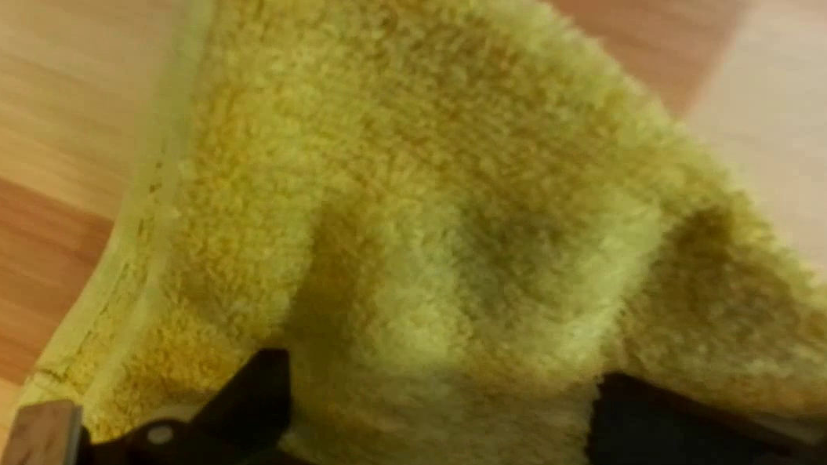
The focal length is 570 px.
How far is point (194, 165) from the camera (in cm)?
12.8
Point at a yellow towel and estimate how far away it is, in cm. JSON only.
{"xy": [430, 210], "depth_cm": 12.3}
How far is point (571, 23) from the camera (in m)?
0.11
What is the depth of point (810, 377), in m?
0.12
